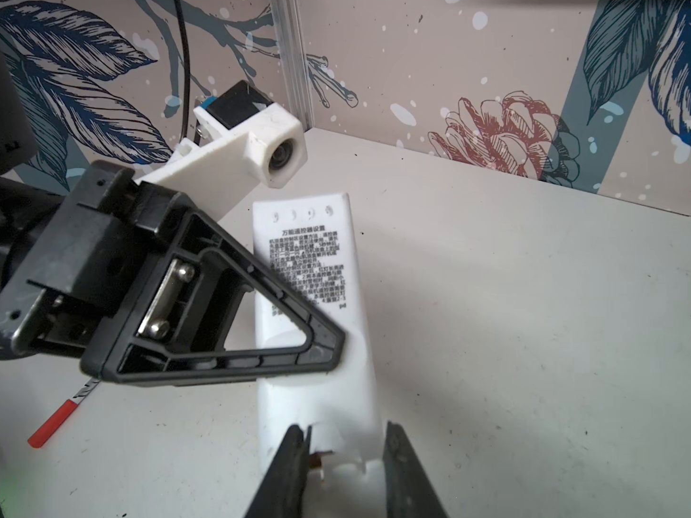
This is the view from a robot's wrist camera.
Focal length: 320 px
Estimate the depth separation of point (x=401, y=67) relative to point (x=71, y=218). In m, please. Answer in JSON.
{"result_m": 0.511}
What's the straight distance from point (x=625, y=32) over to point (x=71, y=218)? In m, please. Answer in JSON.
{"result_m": 0.617}
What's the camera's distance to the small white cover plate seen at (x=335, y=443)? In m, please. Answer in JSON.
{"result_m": 0.117}
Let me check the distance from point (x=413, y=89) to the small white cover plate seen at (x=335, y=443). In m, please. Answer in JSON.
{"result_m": 0.643}
